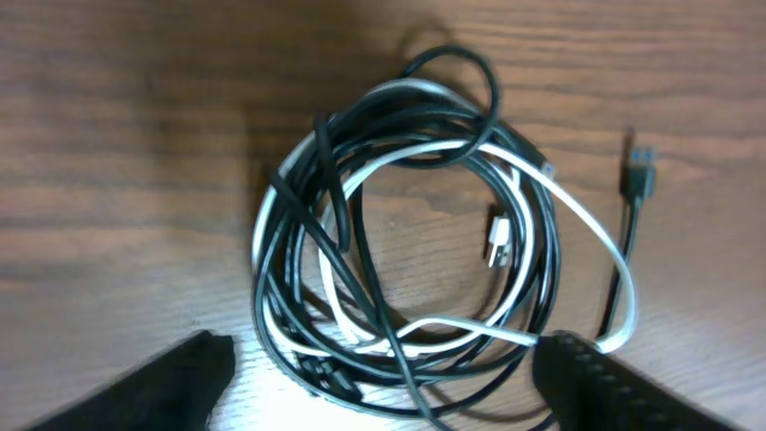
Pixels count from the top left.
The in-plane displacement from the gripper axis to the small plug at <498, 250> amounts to 6.0 centimeters right and 3.4 centimeters down.
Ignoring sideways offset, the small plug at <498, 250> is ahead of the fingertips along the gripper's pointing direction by 10.4 centimeters.
